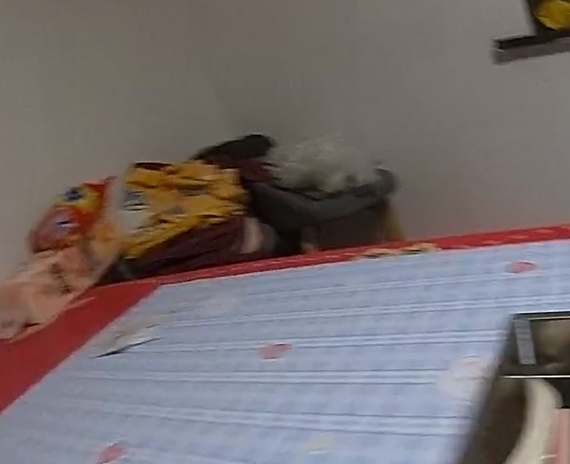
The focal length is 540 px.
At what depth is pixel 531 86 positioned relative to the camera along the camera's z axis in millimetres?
1106

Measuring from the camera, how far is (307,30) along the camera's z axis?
4.316 ft

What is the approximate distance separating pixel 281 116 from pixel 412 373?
1.158 meters

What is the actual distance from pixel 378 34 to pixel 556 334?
110.1 centimetres

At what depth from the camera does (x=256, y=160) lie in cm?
127.8

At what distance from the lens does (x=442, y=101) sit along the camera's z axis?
122.0 centimetres

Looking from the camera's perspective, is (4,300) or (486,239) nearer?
(486,239)

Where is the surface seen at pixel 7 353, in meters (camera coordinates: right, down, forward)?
(-0.427, 0.167, 0.738)

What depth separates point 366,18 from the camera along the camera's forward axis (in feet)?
4.059

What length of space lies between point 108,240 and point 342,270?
543 mm

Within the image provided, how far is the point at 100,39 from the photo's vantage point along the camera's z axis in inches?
45.92

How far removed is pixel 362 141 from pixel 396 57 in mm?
235

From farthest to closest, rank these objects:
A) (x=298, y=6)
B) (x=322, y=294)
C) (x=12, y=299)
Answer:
(x=298, y=6)
(x=12, y=299)
(x=322, y=294)

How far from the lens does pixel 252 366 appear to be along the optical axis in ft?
1.421

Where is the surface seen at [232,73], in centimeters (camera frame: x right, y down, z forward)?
(-14.6, -43.8, 145.1)

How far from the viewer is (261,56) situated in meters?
1.394

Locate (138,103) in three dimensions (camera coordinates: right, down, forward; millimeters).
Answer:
(-350, -314, 1248)

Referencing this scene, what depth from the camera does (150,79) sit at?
1292 millimetres

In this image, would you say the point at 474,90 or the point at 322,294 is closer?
the point at 322,294

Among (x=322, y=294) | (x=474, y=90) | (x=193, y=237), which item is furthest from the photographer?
(x=474, y=90)

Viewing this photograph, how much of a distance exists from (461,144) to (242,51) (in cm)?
62.3

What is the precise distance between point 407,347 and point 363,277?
0.167m

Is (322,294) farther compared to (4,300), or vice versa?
(4,300)
